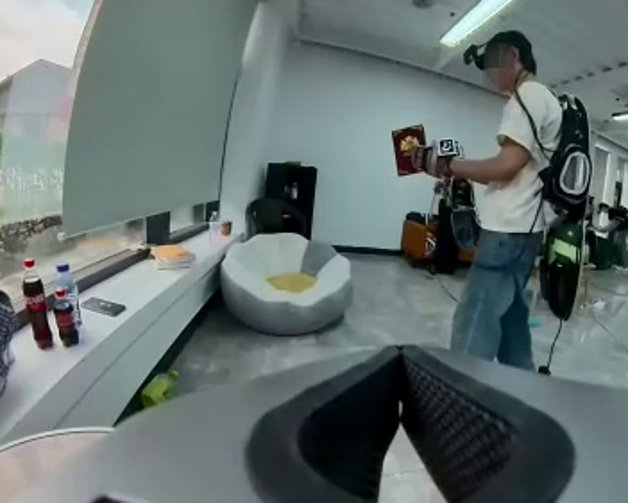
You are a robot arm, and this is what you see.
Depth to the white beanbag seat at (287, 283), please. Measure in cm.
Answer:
Approx. 173.8 cm.
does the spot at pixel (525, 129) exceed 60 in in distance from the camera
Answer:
No.
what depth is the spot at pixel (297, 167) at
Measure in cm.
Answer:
Approx. 287.0 cm.
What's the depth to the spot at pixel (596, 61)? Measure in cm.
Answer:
Approx. 150.6 cm.
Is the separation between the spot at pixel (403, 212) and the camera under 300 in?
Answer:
Yes.
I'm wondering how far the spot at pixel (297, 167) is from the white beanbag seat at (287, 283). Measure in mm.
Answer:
Approx. 1575 mm.
